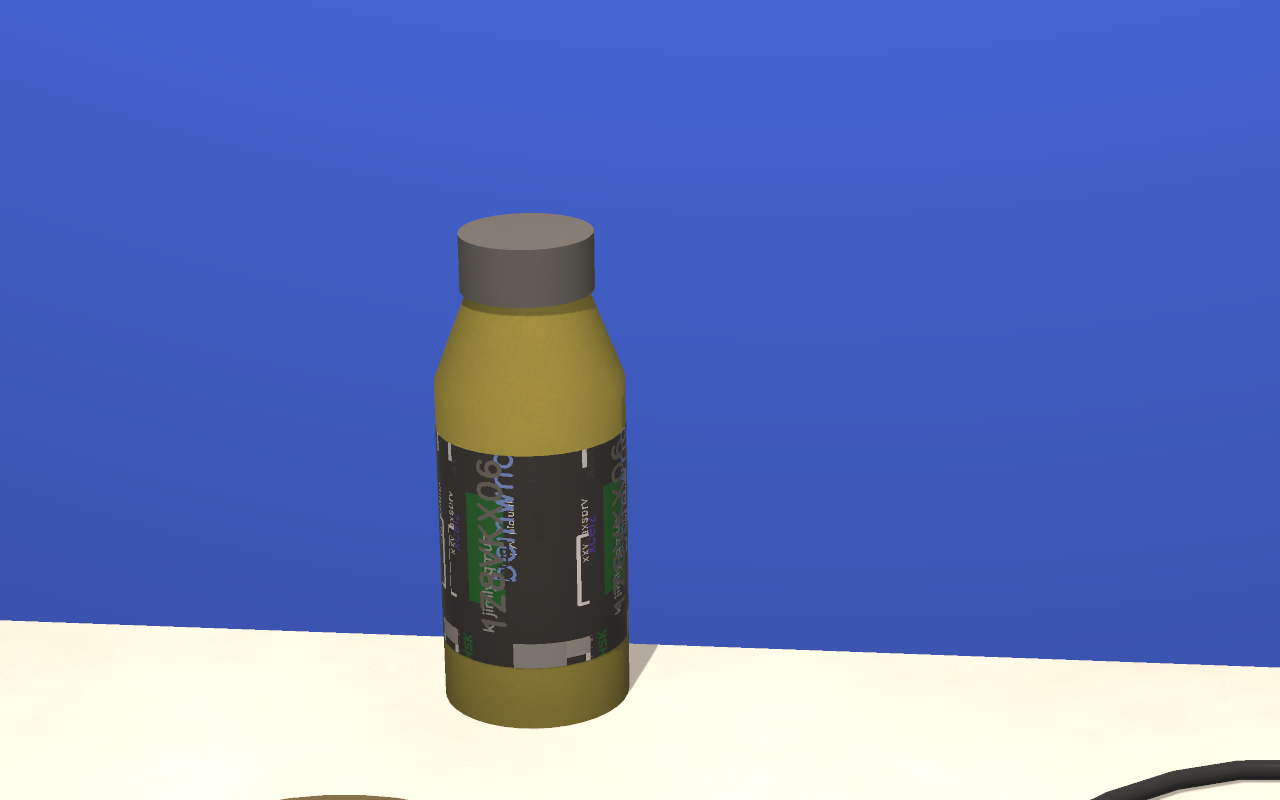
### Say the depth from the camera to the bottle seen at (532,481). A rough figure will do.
23 inches

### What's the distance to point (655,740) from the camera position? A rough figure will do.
23 inches

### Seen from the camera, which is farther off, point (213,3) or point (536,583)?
point (213,3)

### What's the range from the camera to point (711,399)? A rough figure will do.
35 inches

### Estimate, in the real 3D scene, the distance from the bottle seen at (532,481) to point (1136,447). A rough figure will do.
14 inches

